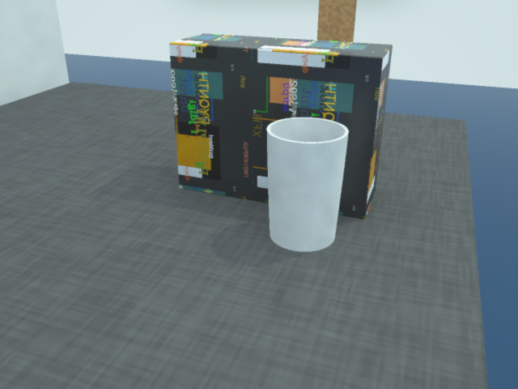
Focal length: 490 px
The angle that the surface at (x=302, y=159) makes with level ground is 88°.
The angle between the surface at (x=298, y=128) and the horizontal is 88°.
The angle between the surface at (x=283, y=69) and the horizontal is 90°.
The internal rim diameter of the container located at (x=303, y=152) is 2.3 in.
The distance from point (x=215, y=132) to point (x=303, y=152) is 5.0 in.
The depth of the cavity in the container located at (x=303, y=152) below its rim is 3.4 in.
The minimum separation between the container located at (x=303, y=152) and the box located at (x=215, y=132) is 0.5 in.
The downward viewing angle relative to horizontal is 26°.
